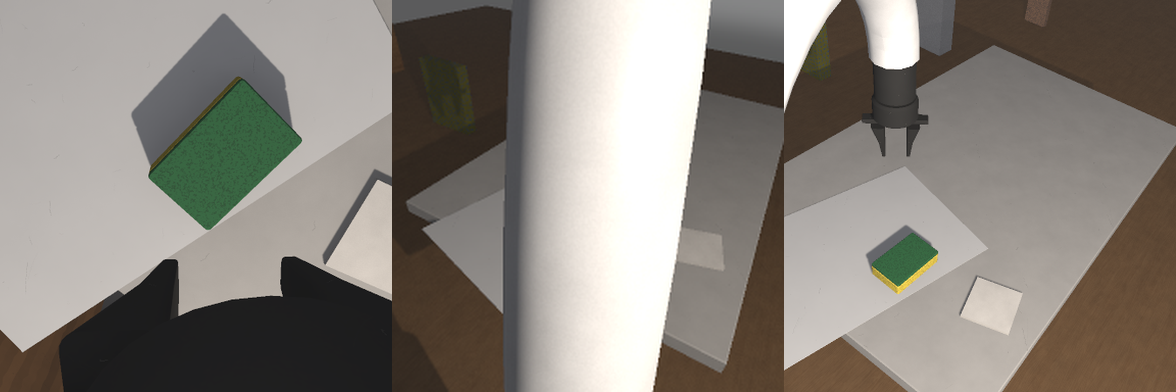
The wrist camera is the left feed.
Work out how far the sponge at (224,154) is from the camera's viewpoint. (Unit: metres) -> around 0.343 m
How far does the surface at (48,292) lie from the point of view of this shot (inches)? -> around 16.0 in
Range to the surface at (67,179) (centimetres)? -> around 37.6 cm
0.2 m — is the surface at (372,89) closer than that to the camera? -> no
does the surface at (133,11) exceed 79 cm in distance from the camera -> no
